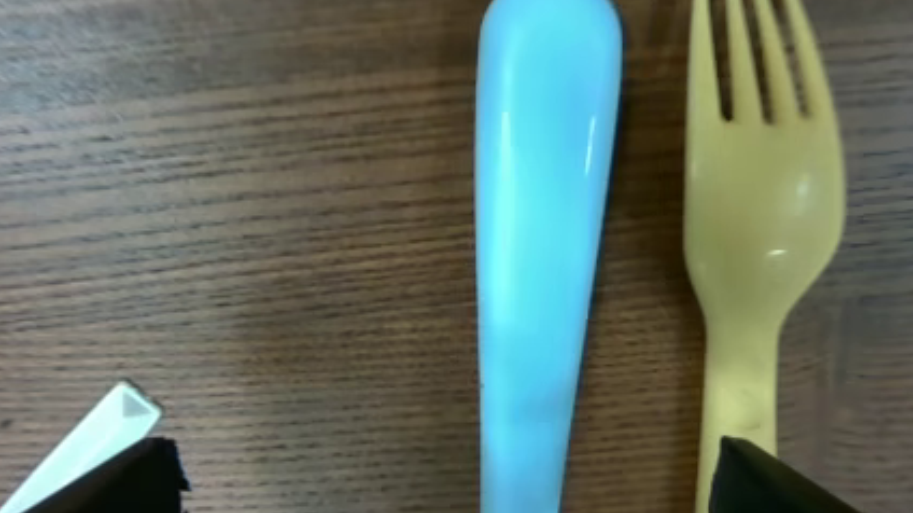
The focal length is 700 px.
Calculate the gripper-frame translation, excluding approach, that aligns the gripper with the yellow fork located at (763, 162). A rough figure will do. It needs 0.05 m right and 0.03 m up.
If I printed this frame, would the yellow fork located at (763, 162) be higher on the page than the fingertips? Yes.
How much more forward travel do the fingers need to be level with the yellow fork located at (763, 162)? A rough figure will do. I'd say 0.03 m.
